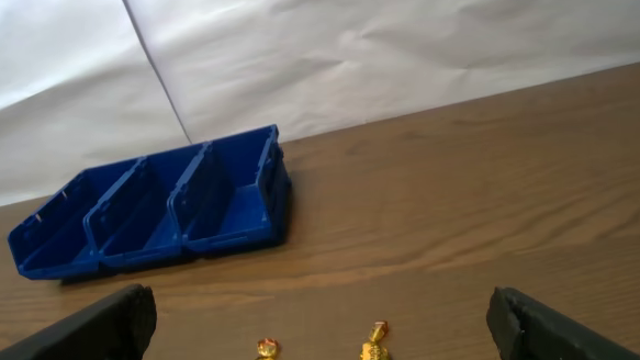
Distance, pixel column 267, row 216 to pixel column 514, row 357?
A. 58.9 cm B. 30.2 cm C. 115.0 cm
B
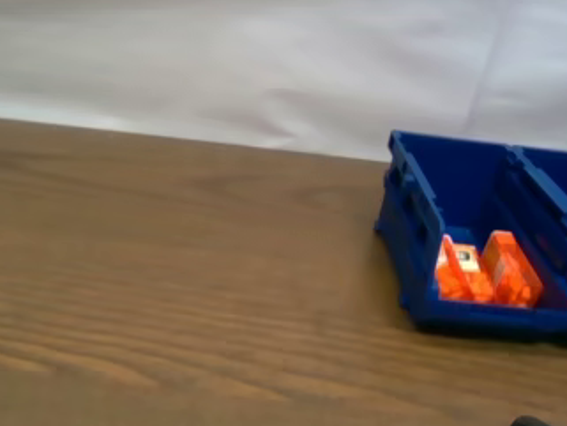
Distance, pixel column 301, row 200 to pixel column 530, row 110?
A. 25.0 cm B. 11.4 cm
A
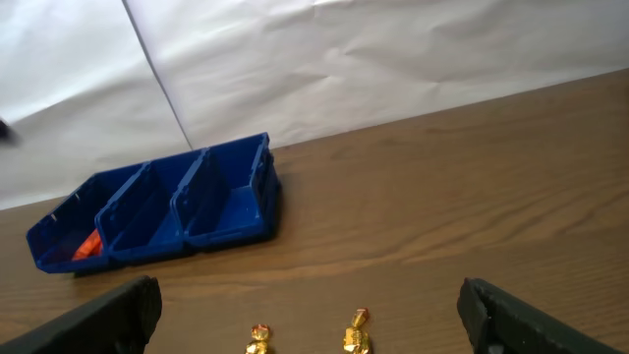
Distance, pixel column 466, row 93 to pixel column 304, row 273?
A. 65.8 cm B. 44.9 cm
B
